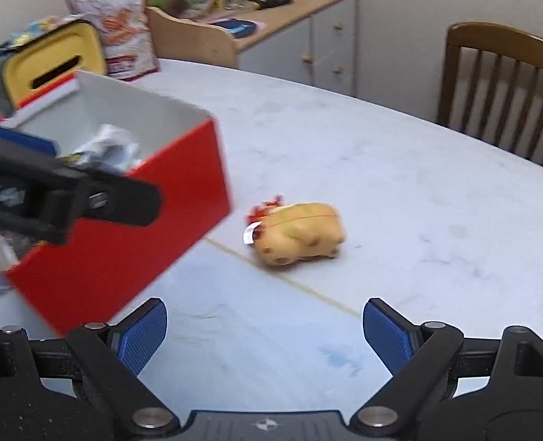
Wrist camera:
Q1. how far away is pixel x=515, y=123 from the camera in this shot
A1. Estimated at 0.865 m.

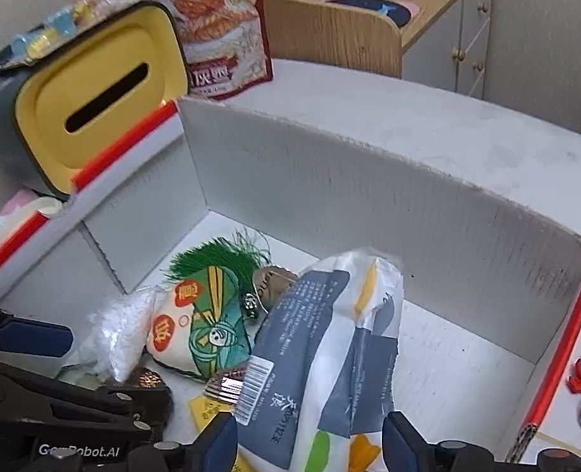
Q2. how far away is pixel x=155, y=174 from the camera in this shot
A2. Estimated at 0.314 m.

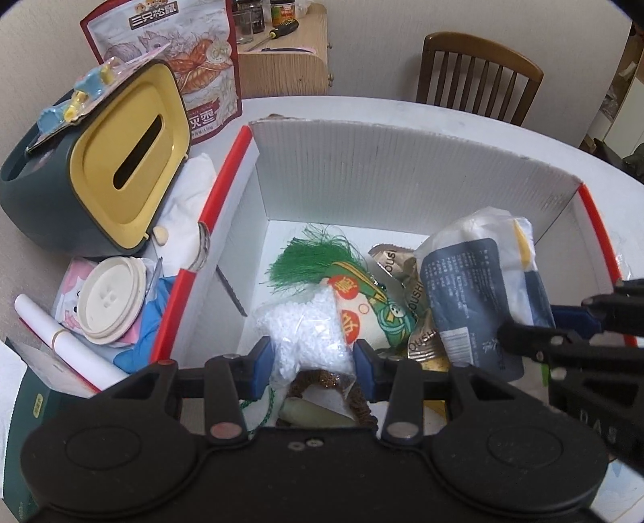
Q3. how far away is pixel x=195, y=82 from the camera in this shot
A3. Estimated at 0.241 m.

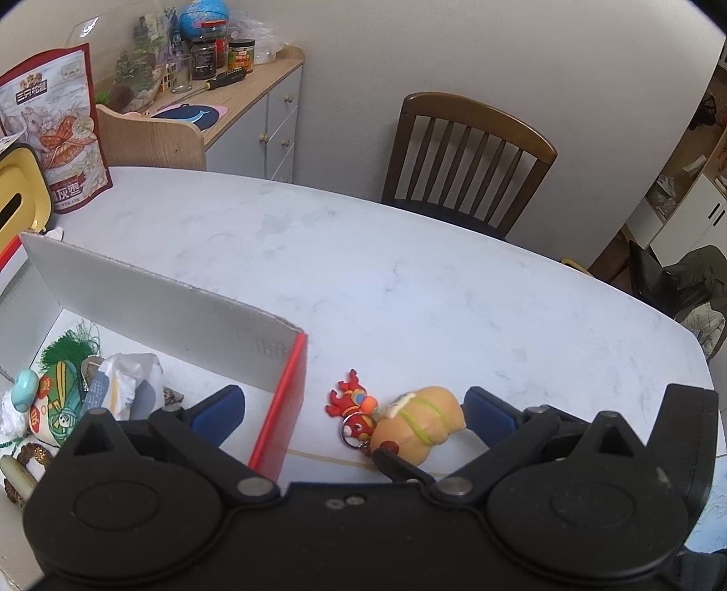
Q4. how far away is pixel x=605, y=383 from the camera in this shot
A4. Estimated at 0.316 m.

